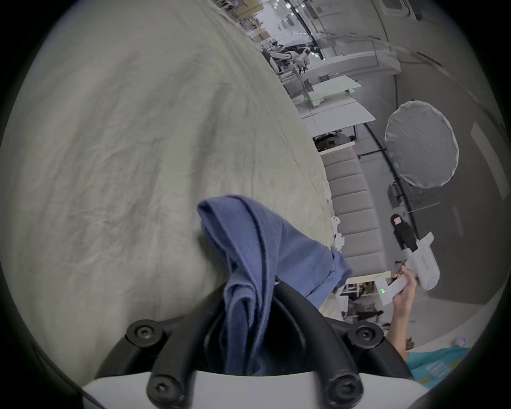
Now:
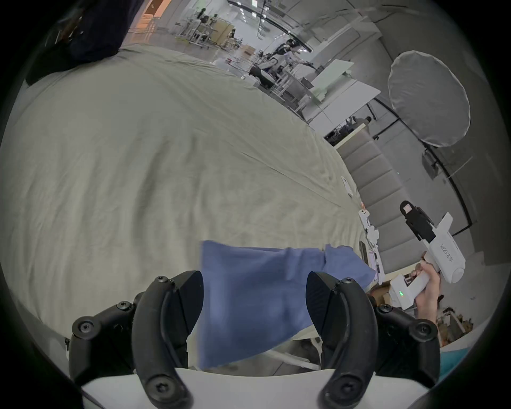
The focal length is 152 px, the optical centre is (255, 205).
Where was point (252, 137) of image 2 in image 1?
[281, 120]
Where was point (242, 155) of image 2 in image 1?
[278, 135]
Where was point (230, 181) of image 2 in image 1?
[275, 158]
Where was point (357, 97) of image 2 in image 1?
[351, 115]
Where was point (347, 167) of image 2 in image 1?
[327, 175]
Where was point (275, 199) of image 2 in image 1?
[298, 189]
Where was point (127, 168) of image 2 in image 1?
[182, 86]
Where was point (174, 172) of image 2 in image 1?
[236, 123]
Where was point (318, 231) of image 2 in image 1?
[315, 228]
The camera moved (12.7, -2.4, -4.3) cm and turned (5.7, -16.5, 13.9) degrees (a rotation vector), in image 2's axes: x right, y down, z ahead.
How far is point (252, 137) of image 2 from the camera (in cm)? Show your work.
In image 1: (281, 120)
Lens distortion: too large to triangulate
Depth ≈ 39.9 cm
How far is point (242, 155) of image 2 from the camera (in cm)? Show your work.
In image 1: (278, 135)
Lens distortion: too large to triangulate
Depth ≈ 32.9 cm
